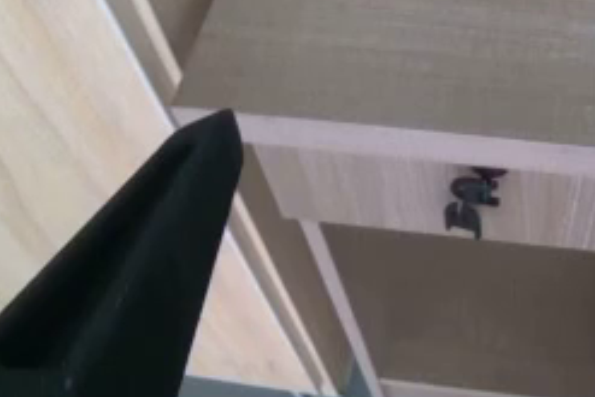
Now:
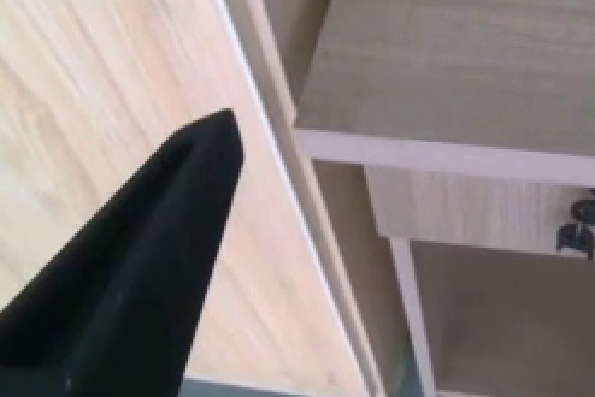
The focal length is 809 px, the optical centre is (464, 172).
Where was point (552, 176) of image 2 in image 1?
[429, 154]
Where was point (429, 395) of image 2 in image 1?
[372, 384]
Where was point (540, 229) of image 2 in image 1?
[432, 209]
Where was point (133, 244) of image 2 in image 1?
on the gripper
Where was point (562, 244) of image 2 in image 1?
[449, 223]
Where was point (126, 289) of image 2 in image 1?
on the gripper
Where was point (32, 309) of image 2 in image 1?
on the gripper
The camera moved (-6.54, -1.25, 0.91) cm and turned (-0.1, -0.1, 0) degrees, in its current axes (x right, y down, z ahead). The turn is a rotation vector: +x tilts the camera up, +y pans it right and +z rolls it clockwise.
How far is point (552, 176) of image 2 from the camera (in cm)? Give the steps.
In image 1: (429, 154)
Lens distortion: small
Without the rotation = (429, 154) rotated by (0.1, 0.1, 0) degrees = (430, 153)
Disparity in x = 430 - 552 = -122 px
Pixels from centre = 430 - 464 = -34 px
Depth = (focal length * move right - pixels from centre * move ahead) / disparity = (809 * (-6.54) - (-34) * 0.91) / (-122) = (-5290.86 - (-30.94)) / (-122) = -5259.92 / (-122) = 43.1 cm
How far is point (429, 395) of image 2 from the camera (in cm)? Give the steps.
In image 1: (372, 384)
Lens distortion: small
Without the rotation = (372, 384) rotated by (0.1, 0.1, 0) degrees = (373, 382)
Disparity in x = 373 - 429 = -56 px
Pixels from centre = 373 - 464 = -91 px
Depth = (focal length * move right - pixels from centre * move ahead) / disparity = (809 * (-6.54) - (-91) * 0.91) / (-56) = (-5290.86 - (-82.81)) / (-56) = -5208.05 / (-56) = 93.0 cm
